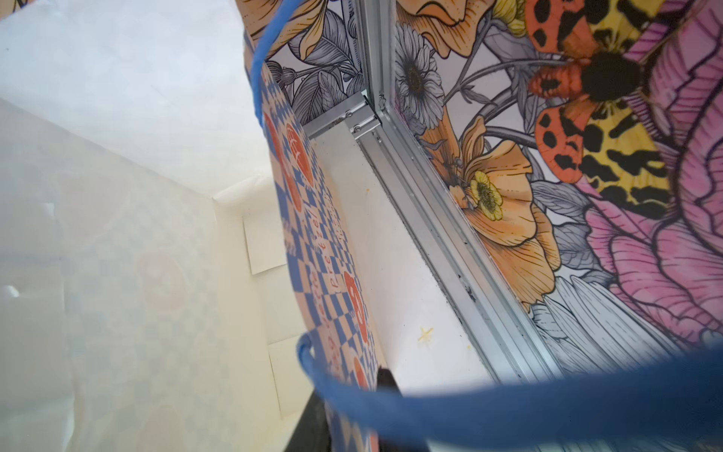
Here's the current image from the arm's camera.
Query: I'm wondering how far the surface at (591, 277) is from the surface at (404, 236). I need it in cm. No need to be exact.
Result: 19
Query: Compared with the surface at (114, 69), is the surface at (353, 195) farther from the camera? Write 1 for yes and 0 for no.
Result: 1
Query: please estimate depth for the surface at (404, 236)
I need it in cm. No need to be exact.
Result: 35
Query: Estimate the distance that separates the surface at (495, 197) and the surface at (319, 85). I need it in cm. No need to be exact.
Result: 29
